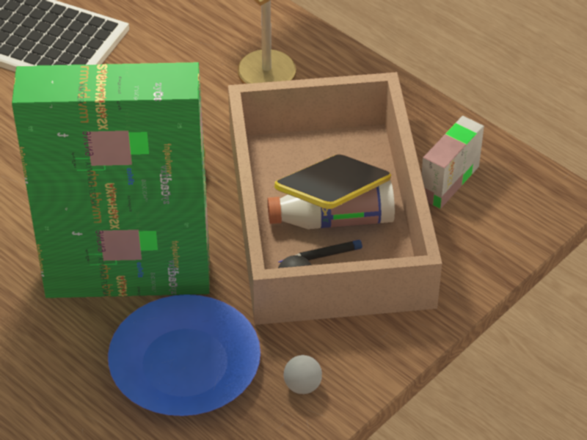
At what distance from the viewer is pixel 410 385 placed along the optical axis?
1.686m

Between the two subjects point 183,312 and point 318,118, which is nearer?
point 183,312

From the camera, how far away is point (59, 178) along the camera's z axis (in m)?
1.623

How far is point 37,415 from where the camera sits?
5.437ft

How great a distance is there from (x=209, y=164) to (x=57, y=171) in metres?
0.316

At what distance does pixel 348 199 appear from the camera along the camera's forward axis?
68.07 inches

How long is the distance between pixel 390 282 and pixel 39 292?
0.386 meters

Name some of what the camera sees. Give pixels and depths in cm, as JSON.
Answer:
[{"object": "bottle", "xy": [344, 215], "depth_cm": 179.9}, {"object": "plate", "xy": [184, 355], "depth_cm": 170.5}]

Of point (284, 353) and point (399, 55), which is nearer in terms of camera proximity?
point (284, 353)

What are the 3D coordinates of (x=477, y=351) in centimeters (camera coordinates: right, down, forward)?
(32.7, 23.5, 286.7)

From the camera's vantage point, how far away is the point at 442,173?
71.30 inches

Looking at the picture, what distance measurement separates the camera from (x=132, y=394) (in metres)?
1.653

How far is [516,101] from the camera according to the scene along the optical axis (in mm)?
3303

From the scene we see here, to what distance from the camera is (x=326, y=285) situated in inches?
67.07

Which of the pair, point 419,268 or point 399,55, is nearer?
point 419,268

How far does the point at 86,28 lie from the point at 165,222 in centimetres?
45.6

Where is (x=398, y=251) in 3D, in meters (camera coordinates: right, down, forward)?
(0.118, 0.036, 1.805)

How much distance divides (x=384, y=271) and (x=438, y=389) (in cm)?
115.0
